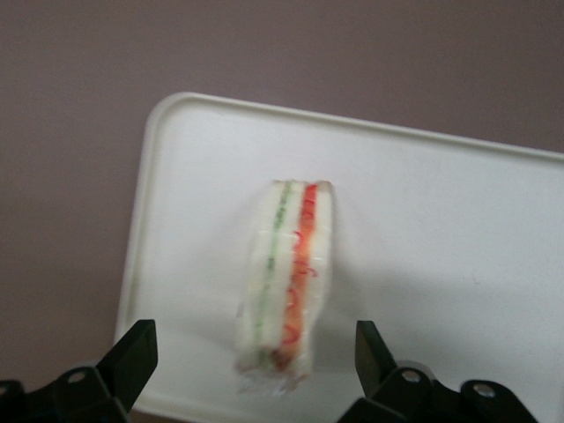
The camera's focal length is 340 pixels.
### Can I get the width of the sandwich?
(A) 0.028 metres
(B) 0.014 metres
(C) 0.055 metres
C

### Estimate the camera's range to the sandwich.
(A) 0.454 metres
(B) 0.104 metres
(C) 0.217 metres
(D) 0.050 metres
C

### How long would the sandwich be if I held it up to a ruler?
(A) 1.554 metres
(B) 0.332 metres
(C) 0.718 metres
(D) 0.153 metres
D

### How far from the camera would you say the cream tray is?
(A) 0.512 metres
(B) 0.272 metres
(C) 0.145 metres
B

